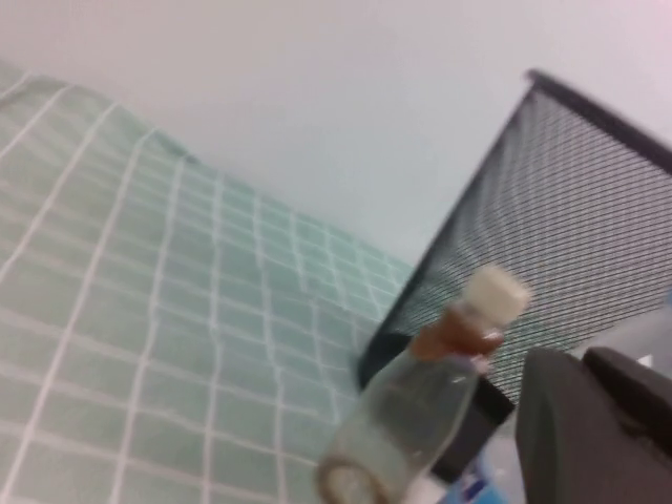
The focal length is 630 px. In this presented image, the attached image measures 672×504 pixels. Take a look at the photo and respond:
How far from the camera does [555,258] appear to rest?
44.1 centimetres

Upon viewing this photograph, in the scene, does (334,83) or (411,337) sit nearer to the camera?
(411,337)

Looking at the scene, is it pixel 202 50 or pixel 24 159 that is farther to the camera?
pixel 202 50

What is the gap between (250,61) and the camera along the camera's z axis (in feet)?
2.357

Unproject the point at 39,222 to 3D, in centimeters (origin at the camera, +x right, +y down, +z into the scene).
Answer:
(-22.0, -2.9, 48.1)

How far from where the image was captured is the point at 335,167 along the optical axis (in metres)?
0.793

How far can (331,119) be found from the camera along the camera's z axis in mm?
762

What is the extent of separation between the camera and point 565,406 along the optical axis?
7.4 centimetres

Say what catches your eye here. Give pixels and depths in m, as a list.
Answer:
- beige-capped bottle (462, 327): 0.348 m
- wastebasket (588, 210): 0.422 m

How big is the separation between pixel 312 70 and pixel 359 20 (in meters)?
0.076

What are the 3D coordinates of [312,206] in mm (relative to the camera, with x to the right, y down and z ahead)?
(-26, -70, 814)

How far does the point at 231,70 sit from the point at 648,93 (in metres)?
0.513

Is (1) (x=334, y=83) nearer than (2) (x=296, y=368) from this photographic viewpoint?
No

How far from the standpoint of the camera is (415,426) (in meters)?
0.371

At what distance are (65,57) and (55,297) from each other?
38.8 centimetres

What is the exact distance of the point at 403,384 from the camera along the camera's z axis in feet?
1.237

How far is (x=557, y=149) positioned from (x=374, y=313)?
28.7 centimetres

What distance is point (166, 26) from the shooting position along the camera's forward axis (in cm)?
69.1
